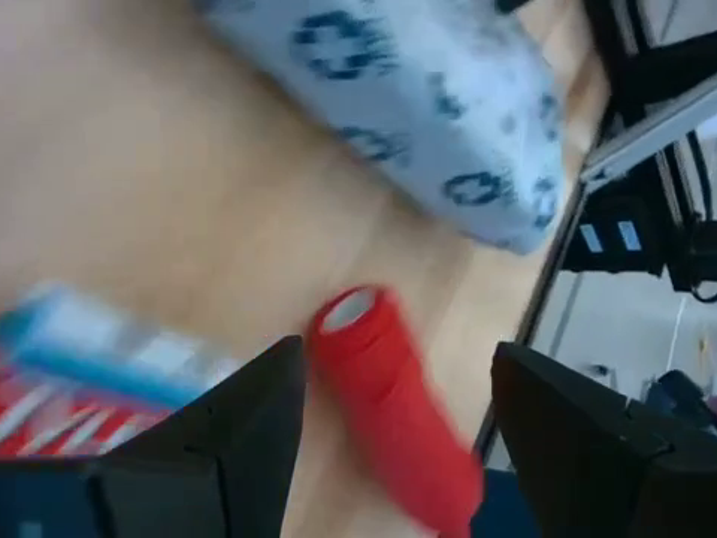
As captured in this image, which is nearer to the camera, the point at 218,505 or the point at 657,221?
the point at 218,505

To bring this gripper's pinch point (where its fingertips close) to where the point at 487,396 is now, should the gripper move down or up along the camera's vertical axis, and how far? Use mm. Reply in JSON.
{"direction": "down", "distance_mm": 55}

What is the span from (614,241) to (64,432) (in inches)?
21.04

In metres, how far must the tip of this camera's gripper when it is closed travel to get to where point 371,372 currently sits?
0.082

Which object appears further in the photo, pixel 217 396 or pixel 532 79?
pixel 532 79

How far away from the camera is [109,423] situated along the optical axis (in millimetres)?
126

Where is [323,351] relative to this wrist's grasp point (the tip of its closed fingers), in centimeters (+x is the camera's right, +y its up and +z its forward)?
(-2.3, -1.3, 8.1)

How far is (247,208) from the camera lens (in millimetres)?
188

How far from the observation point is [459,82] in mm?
179

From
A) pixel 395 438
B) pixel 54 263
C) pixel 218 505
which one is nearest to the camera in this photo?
pixel 218 505

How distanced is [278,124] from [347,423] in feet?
0.433

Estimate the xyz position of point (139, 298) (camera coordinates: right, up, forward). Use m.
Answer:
(-0.072, -0.010, 0.157)

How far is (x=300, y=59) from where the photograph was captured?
16.5cm

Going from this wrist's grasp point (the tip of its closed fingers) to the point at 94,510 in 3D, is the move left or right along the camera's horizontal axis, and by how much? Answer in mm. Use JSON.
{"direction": "left", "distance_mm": 29}

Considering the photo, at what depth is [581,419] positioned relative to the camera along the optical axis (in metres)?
0.072

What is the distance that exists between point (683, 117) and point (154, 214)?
0.372m

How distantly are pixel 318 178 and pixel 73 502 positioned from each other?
0.604ft

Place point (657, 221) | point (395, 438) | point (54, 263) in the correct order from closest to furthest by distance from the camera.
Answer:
point (54, 263), point (395, 438), point (657, 221)

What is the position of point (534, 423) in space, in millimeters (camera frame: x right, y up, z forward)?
(31, -28, 86)

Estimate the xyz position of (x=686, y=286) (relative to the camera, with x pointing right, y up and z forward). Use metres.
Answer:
(0.353, -0.018, 0.519)

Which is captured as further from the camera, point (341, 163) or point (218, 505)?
point (341, 163)

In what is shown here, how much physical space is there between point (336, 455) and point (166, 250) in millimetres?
116

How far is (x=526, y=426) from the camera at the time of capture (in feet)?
0.291

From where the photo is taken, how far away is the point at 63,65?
5.77 inches

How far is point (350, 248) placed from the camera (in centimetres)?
21.9

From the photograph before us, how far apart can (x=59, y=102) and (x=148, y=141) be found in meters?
0.028

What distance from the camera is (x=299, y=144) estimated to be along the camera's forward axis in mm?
204
